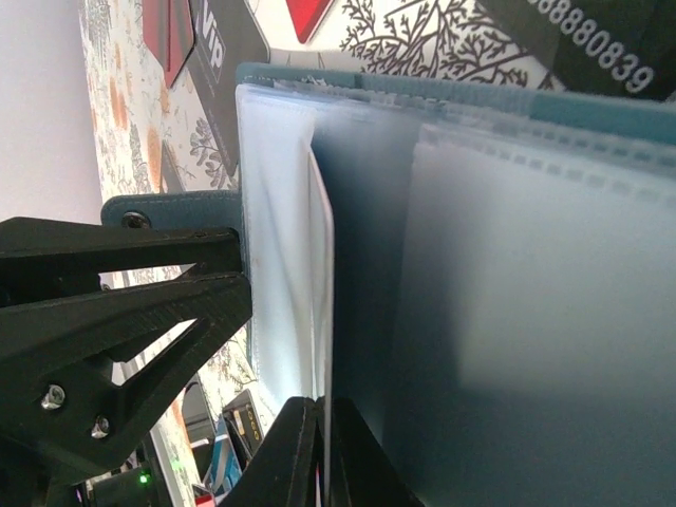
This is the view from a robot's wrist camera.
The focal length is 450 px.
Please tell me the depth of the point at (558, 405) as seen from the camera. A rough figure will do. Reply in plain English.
The estimated depth of the point at (558, 405) from the camera is 6cm.
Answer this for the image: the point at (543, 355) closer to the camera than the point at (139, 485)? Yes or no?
yes
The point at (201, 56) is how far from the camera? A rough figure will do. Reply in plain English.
The photo places the point at (201, 56) at a depth of 17cm.
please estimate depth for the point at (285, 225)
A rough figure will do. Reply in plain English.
In this image, the depth of the point at (285, 225) is roughly 12cm.
